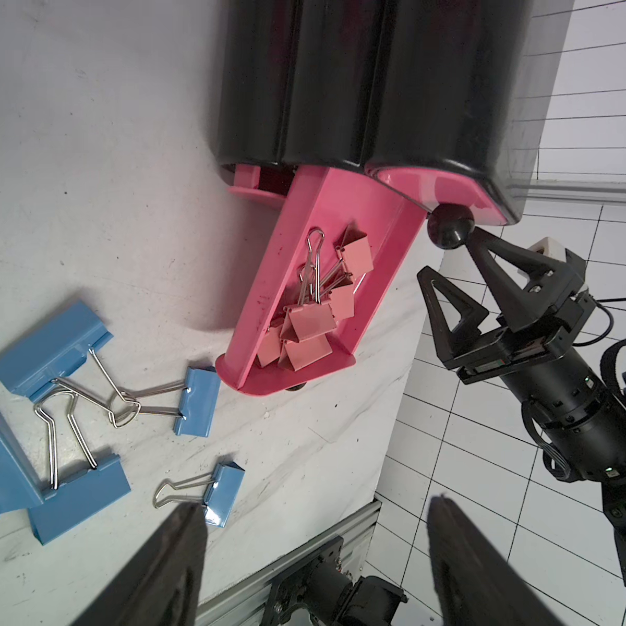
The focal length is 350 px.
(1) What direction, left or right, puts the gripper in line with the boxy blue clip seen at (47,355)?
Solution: Left.
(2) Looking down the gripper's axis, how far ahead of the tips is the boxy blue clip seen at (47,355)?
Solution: 94 mm.
